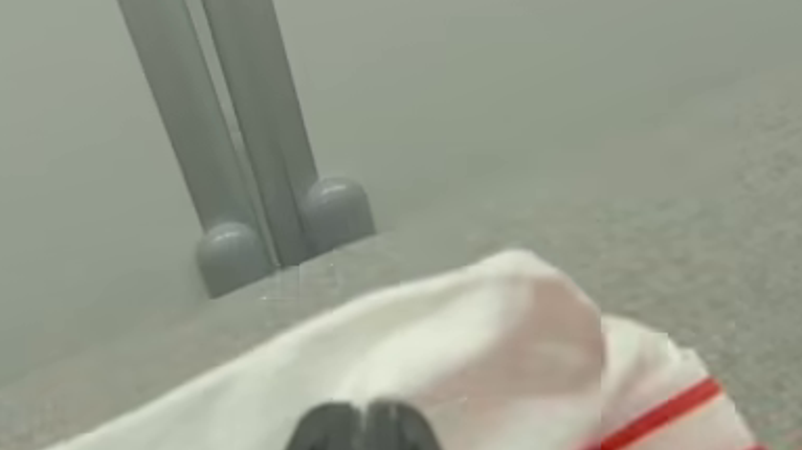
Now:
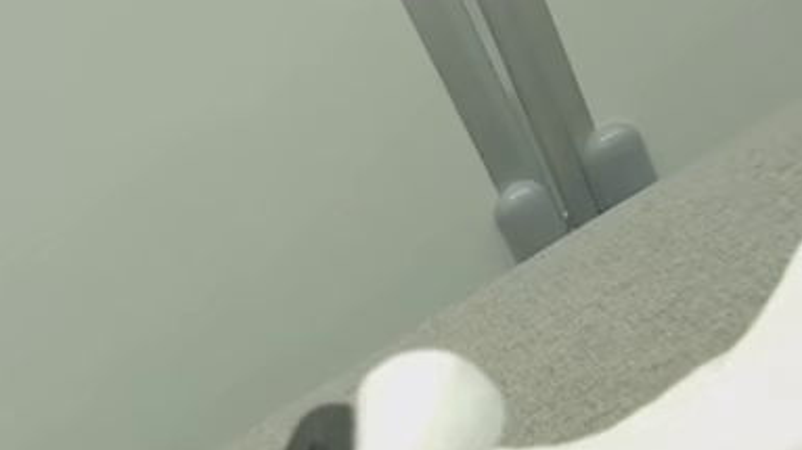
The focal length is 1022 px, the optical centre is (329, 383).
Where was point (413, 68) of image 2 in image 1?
[122, 71]
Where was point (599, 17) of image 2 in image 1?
[335, 60]
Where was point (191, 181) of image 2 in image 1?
out of view
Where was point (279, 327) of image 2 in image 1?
out of view
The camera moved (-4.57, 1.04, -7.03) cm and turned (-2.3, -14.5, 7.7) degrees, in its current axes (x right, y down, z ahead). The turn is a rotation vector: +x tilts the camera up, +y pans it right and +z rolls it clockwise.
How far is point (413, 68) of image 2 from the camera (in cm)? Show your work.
Match in image 1: (122, 71)
Lens distortion: small
Without the rotation = (122, 71) rotated by (2.3, 14.5, -7.7) degrees = (340, 47)
Parallax in x = 340 − 413 = -73 px
Pixels from centre = 340 − 329 = 11 px
Depth = (focal length × move right − pixels from centre × move ahead) / parallax = (1022 × (-4.57) − 11 × (-7.03)) / (-73) = (-4670.54 − (-77.33)) / (-73) = -4593.21 / (-73) = 62.9 cm
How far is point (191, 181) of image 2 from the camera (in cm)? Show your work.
Match in image 1: out of view, so can't triangulate
Estimated depth ≈ 62.4 cm
